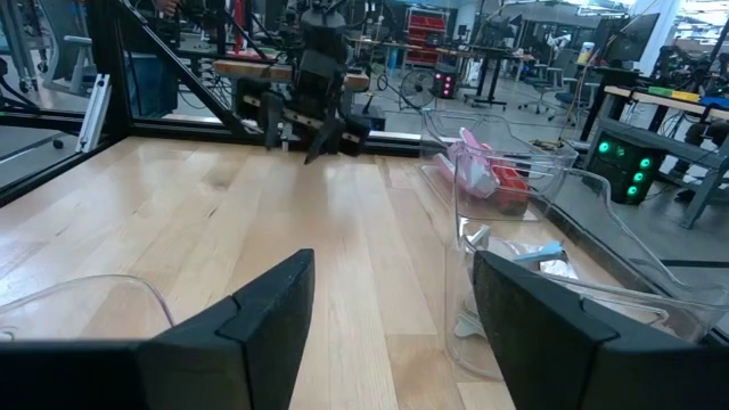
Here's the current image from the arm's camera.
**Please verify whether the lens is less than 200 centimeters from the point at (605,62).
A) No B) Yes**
A

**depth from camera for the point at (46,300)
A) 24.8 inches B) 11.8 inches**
B

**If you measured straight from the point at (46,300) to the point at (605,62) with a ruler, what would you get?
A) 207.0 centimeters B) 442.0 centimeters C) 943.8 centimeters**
B

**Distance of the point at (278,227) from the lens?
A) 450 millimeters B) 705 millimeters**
A

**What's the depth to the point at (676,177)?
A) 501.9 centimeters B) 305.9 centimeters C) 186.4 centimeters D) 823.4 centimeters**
B

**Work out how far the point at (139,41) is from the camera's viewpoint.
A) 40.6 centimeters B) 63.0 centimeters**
B

